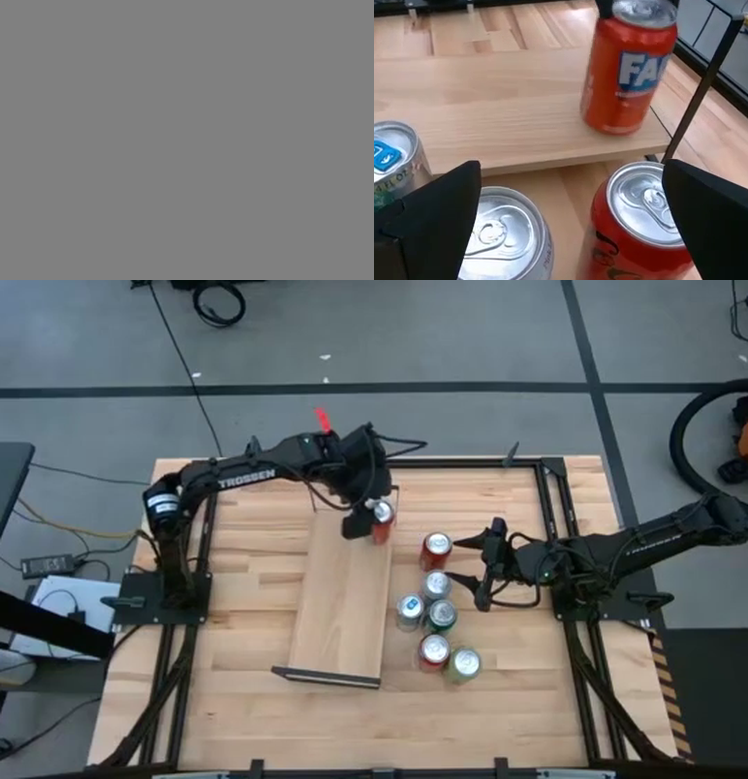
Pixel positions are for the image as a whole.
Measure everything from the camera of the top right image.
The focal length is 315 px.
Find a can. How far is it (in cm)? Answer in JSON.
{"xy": [626, 68], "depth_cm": 24.8}
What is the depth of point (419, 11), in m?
0.576
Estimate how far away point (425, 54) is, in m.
0.483
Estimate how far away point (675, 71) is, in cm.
48.7
